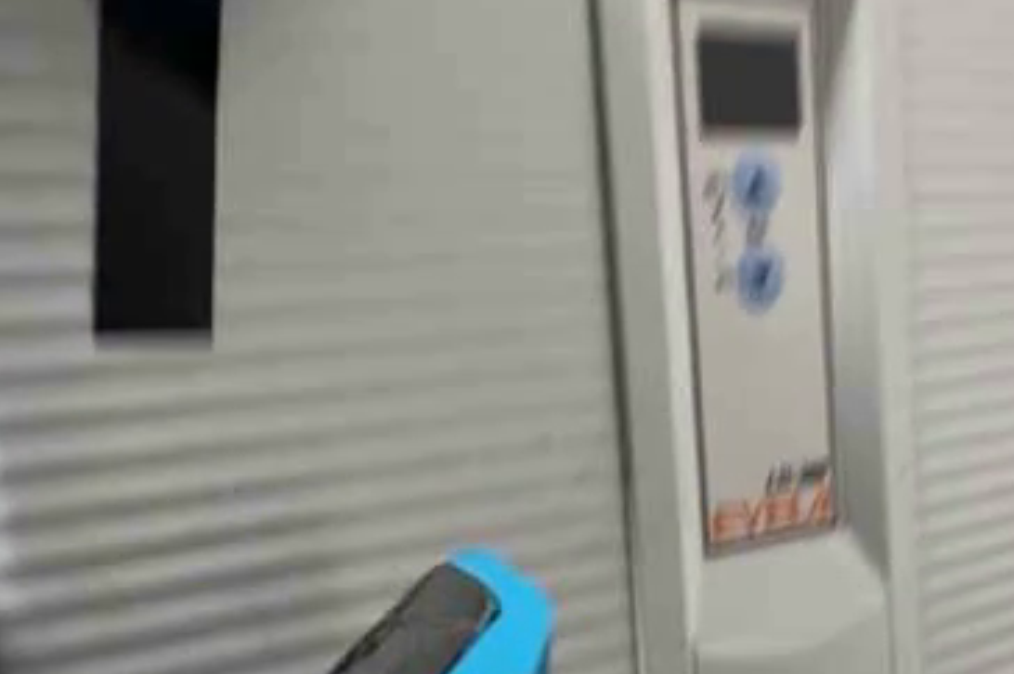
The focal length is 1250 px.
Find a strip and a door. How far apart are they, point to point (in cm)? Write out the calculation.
Strip: at (154, 118), depth ~ 20.3 cm
Door: at (383, 419), depth ~ 22.6 cm
Difference in the image plane ~ 5.8 cm
Depth difference = 22.6 - 20.3 = 2.3 cm
Distance = sqrt(difference in the image plane**2 + depth difference**2) = sqrt(5.8**2 + 2.3**2) = 6.2 cm
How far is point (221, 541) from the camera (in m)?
0.213
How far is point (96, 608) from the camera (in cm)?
20.4
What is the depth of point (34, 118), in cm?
19.4
